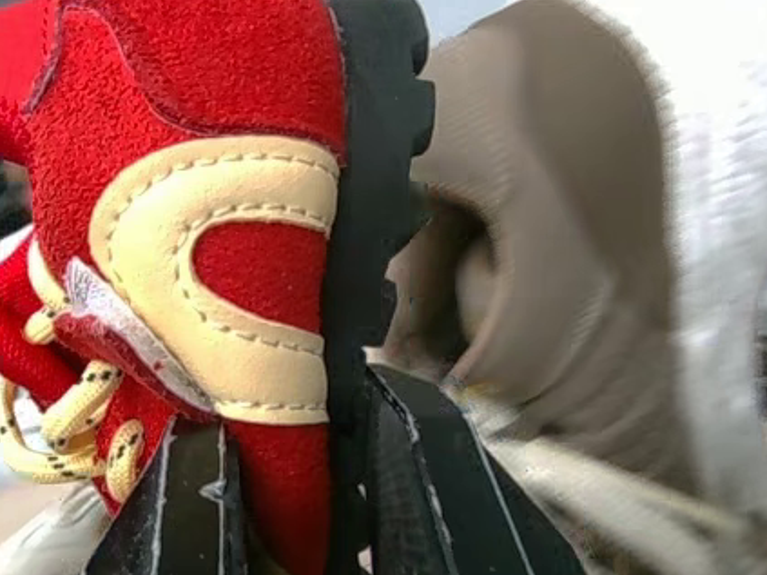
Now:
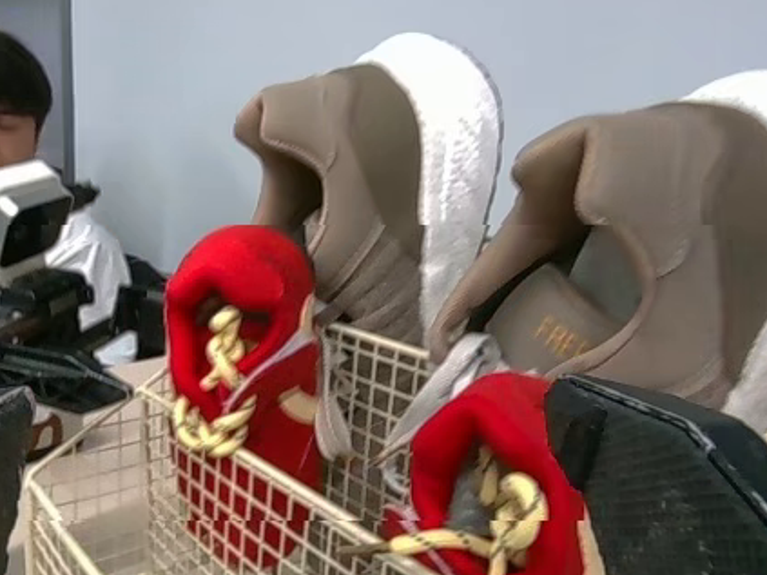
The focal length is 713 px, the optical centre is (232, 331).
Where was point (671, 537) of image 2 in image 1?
on the gripper
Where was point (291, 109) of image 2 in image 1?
hidden
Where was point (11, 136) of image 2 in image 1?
hidden
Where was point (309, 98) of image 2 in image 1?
[444, 84]
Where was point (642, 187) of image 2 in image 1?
out of view
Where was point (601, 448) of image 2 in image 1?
on the gripper
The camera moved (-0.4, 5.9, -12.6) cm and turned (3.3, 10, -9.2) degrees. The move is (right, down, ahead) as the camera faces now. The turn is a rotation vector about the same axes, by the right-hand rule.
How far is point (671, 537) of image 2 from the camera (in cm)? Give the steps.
Same point in image 1: it moves with the camera, so can't triangulate
Estimated depth: about 7.5 cm
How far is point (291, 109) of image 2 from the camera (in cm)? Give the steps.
Same point in image 1: hidden, so can't triangulate
Estimated depth: about 31.5 cm
